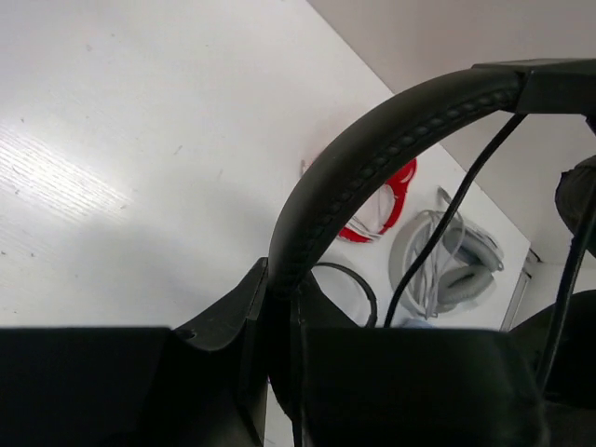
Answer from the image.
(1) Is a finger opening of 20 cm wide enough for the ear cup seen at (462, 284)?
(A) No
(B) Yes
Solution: B
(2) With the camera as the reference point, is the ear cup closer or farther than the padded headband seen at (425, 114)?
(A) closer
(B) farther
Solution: B
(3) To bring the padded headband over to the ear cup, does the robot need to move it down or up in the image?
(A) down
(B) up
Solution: A
